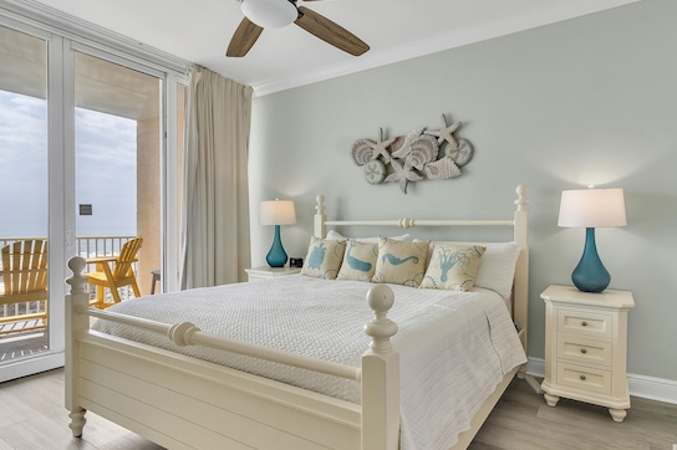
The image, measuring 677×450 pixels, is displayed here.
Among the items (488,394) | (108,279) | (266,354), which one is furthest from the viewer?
(108,279)

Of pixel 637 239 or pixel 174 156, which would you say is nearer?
pixel 637 239

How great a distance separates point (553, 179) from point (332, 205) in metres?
1.92

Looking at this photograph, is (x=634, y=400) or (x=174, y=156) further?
(x=174, y=156)

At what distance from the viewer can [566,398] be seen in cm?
230

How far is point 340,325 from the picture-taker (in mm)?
1591

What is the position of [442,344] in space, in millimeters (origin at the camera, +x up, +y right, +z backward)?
(-484, 419, -1553)

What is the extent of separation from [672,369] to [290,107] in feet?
12.4

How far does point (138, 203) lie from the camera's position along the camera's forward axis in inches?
145

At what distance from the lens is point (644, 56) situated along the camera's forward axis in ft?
7.87

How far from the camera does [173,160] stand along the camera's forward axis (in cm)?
388

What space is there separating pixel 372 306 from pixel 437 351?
22.5 inches

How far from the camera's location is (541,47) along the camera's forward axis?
2745mm

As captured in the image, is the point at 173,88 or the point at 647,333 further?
the point at 173,88

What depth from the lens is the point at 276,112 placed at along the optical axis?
4.24 metres

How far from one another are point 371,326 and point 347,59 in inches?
121

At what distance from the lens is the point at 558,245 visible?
2.66 m

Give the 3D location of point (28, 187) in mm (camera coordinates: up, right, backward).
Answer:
(272, -2250, -2982)

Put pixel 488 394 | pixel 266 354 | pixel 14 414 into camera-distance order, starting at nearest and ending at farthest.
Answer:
1. pixel 266 354
2. pixel 488 394
3. pixel 14 414

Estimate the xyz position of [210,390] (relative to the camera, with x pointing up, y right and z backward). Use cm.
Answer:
(-63, -48, -150)

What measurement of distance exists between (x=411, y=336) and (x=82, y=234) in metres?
2.95

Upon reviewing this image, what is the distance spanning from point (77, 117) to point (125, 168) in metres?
0.52

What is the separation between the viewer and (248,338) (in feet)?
4.99
